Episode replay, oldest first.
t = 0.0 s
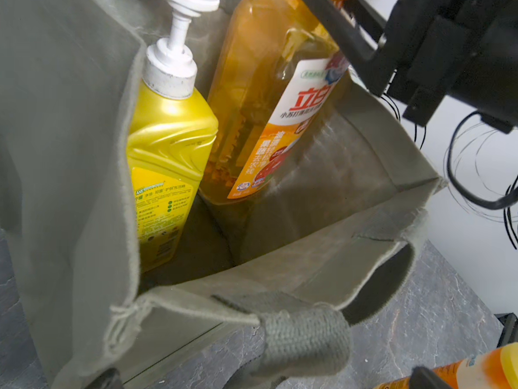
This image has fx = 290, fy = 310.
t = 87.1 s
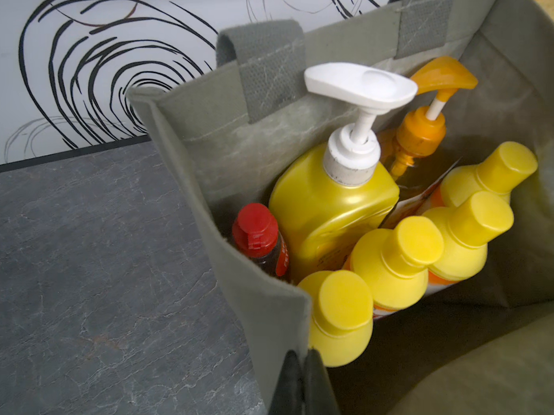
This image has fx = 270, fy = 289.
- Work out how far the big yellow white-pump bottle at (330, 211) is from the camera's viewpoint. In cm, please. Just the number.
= 18.4
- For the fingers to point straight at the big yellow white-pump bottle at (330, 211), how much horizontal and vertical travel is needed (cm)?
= right 2.1; up 0.4
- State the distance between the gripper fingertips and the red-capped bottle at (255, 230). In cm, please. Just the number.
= 8.2
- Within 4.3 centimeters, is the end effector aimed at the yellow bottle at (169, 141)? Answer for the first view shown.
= no
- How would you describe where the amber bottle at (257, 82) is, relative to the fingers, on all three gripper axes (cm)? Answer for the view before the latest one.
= left 0.6; up 6.9; forward 17.2
